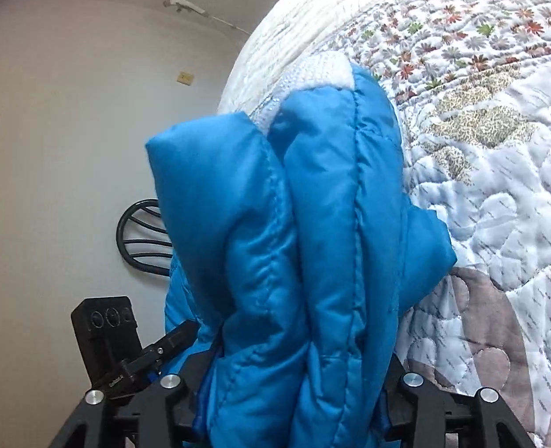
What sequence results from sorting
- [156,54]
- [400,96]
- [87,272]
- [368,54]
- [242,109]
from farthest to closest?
[156,54]
[87,272]
[242,109]
[368,54]
[400,96]

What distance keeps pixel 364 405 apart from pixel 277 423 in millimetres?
27

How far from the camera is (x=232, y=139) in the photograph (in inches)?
3.17

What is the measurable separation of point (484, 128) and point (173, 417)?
0.194m

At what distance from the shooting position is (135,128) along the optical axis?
4.006ft

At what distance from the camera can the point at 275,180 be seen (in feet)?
0.263

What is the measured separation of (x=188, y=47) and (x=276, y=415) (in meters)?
1.915

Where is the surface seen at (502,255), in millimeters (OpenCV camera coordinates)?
(107, 11, 94)

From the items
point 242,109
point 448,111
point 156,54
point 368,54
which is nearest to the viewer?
point 448,111

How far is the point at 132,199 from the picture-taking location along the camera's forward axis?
46.34 inches

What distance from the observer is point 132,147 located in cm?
120.6

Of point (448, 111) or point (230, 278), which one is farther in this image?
point (448, 111)

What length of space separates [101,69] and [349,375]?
5.753ft

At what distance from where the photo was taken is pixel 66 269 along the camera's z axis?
0.949 meters

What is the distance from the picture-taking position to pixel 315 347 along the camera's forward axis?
0.233 feet

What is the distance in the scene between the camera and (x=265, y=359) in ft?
0.231

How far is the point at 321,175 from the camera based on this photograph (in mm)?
75

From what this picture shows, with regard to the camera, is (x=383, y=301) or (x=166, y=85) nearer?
(x=383, y=301)

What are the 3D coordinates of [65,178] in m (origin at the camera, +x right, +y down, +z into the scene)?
(-0.996, -0.255, 0.994)

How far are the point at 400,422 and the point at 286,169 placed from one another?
8.4cm

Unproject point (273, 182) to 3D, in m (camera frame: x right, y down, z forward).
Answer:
(-0.001, -0.012, 0.080)

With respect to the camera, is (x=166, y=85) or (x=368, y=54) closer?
(x=368, y=54)
